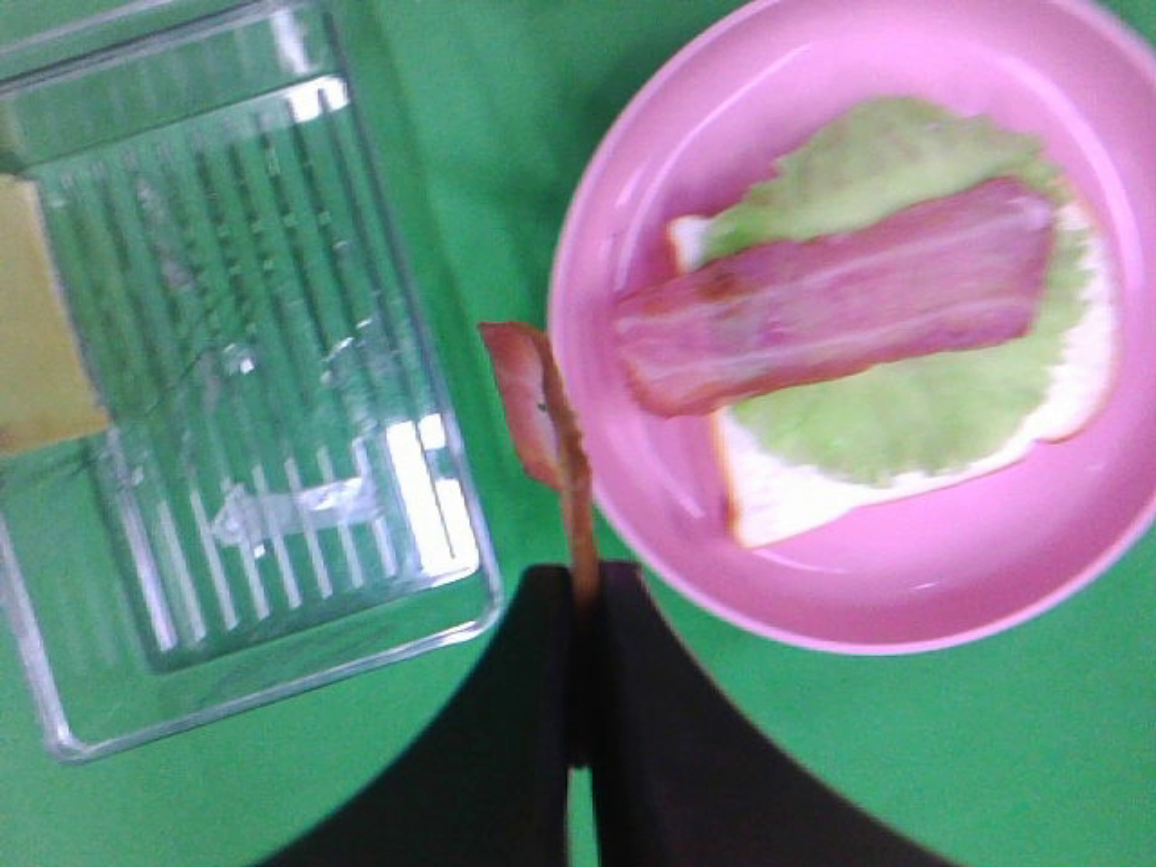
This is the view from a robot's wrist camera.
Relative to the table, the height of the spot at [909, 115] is 27 millimetres.
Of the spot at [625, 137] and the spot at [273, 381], the spot at [273, 381] is lower.
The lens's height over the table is 303 millimetres.
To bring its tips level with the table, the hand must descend 185 millimetres.
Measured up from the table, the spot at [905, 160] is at 28 millimetres.
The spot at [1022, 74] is 17 millimetres above the table.
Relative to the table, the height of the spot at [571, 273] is 25 millimetres.
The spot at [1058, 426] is 24 millimetres above the table.
